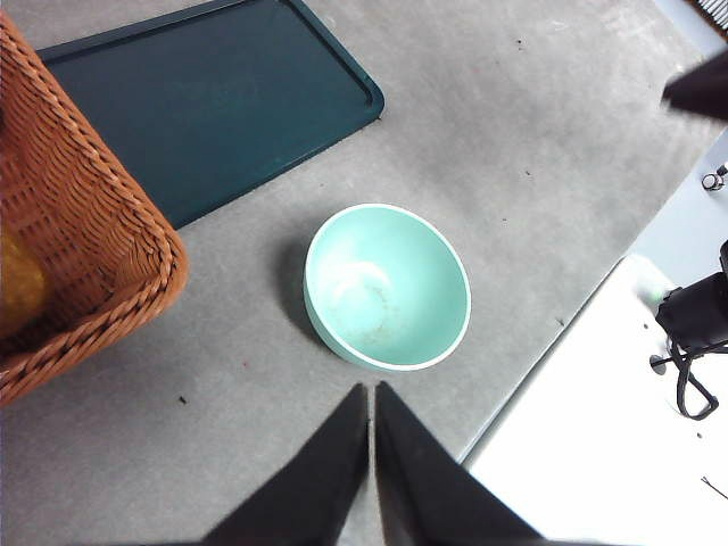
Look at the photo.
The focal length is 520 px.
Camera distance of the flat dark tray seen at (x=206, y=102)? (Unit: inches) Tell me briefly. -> The camera is 16.1 inches from the flat dark tray seen at (x=206, y=102).
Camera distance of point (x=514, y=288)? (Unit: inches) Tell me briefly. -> The camera is 18.0 inches from point (x=514, y=288).
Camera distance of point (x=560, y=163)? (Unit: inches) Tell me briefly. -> The camera is 22.0 inches from point (x=560, y=163).
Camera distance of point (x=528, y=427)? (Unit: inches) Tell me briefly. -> The camera is 15.9 inches from point (x=528, y=427).
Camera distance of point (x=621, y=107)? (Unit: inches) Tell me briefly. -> The camera is 25.7 inches from point (x=621, y=107).
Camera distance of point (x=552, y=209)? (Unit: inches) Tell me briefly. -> The camera is 20.5 inches from point (x=552, y=209).
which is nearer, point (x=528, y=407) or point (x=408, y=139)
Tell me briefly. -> Point (x=528, y=407) sits closer.
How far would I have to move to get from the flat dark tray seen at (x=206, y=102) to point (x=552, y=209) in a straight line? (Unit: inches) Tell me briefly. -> About 13.3 inches apart.
